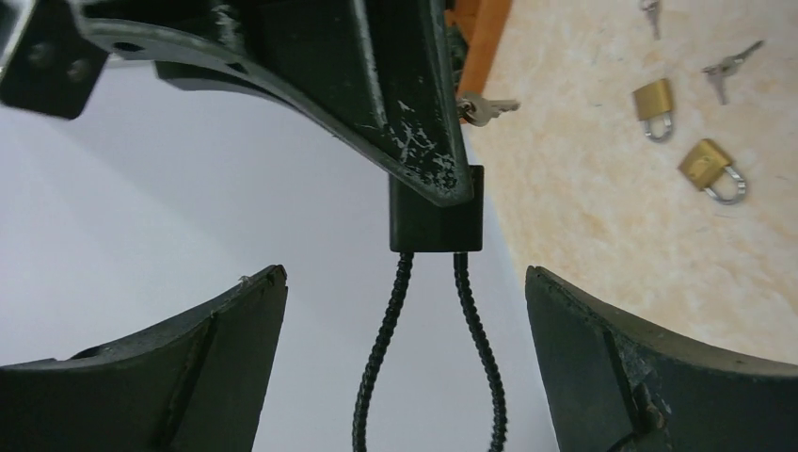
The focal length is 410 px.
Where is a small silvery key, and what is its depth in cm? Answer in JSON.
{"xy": [719, 71], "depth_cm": 33.8}
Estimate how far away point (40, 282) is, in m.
0.65
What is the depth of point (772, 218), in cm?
32.1
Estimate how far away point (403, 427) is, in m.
0.67
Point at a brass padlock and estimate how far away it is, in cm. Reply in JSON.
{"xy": [708, 162], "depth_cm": 35.1}
